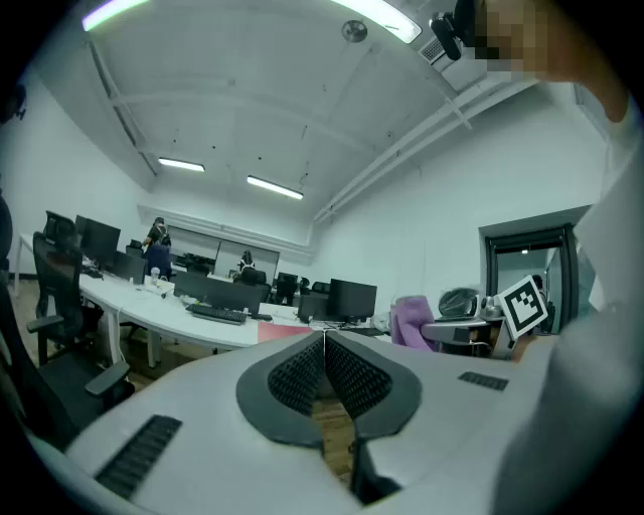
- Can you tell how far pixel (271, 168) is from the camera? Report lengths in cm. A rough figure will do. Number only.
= 306
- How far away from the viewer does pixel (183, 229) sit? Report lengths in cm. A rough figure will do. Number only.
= 351
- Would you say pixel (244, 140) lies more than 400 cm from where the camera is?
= No.
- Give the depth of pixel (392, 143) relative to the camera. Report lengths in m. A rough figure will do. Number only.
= 2.00
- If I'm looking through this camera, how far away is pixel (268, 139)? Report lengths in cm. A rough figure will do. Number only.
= 232
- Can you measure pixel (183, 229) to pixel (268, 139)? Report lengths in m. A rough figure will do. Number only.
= 3.60
